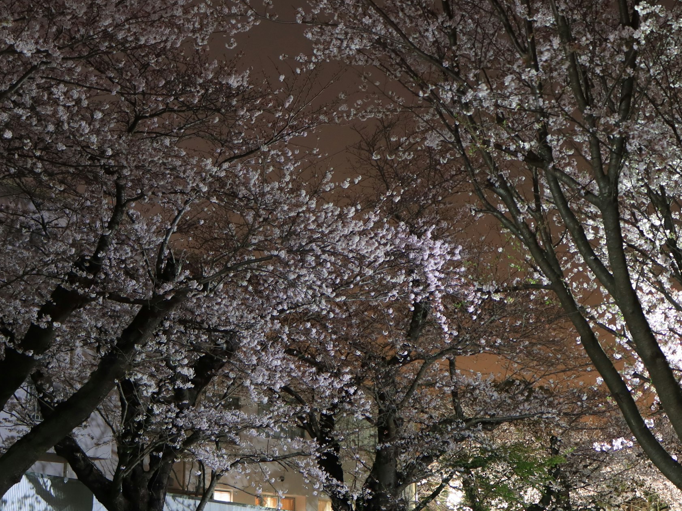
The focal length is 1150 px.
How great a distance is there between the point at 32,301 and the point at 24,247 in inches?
33.9

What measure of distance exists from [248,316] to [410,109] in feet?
31.2

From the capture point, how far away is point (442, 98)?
439 inches

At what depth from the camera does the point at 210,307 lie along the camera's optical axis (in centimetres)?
2086

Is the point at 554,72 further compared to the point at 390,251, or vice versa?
the point at 390,251

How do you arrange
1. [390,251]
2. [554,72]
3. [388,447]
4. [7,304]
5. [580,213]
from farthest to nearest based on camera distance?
1. [388,447]
2. [390,251]
3. [7,304]
4. [580,213]
5. [554,72]

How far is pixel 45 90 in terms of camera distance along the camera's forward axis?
614 inches

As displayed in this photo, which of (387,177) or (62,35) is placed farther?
(387,177)

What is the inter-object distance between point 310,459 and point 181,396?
460 centimetres

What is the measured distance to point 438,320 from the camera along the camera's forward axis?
27678 millimetres

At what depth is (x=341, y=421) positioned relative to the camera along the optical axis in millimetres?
31112

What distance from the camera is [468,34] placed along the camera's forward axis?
1163cm

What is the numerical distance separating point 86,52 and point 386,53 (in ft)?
17.4

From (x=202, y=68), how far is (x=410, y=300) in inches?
389

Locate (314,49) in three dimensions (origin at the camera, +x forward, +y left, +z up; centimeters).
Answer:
(1263, 28, 223)

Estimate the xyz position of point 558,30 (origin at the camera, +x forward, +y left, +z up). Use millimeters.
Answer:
(10459, -1974, 2038)

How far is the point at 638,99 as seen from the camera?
39.3 ft

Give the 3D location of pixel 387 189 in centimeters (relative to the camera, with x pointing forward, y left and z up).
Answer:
(2837, -114, 162)

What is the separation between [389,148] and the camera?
28524 millimetres

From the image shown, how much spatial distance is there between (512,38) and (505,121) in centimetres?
79

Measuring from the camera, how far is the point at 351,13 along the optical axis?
475 inches

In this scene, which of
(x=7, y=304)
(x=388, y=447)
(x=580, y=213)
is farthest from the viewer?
(x=388, y=447)

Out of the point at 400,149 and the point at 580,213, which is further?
the point at 400,149
